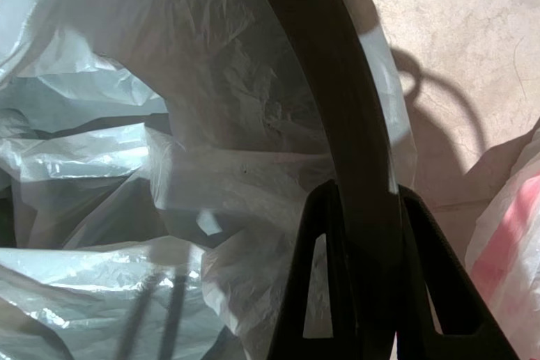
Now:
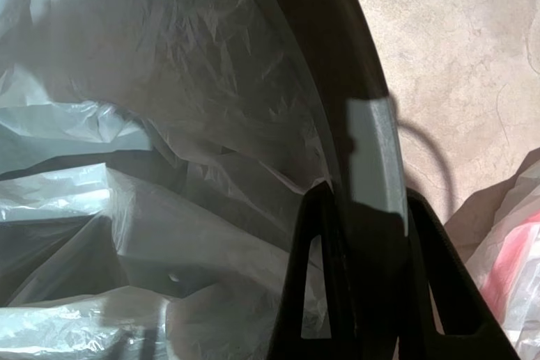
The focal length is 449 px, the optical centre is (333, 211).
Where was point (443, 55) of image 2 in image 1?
[460, 8]
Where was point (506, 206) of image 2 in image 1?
[522, 161]
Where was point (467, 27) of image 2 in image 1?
out of view
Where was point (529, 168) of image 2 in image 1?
out of view
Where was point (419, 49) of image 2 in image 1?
[435, 3]
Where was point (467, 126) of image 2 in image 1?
[483, 81]
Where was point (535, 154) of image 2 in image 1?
out of view
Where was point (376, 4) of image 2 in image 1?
out of view
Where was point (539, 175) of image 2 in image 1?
out of view
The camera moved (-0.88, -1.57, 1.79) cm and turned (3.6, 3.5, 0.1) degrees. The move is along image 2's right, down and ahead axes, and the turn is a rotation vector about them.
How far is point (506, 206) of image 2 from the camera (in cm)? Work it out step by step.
Same point in image 1: (522, 161)
Lens distortion: small
Without the rotation = (522, 161) rotated by (-3.6, -3.5, -0.1) degrees = (490, 190)
Parallax in x = 490 − 506 = -16 px
Pixels from centre = 490 − 333 = 157 px
Depth = (focal length × move right − pixels from centre × move ahead) / parallax = (449 × (-0.88) − 157 × 1.79) / (-16) = (-395.12 − 281.03) / (-16) = -676.15 / (-16) = 42.3 cm
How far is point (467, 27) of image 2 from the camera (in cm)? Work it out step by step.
Same point in image 1: out of view, so can't triangulate
Estimated depth ≈ 35.7 cm
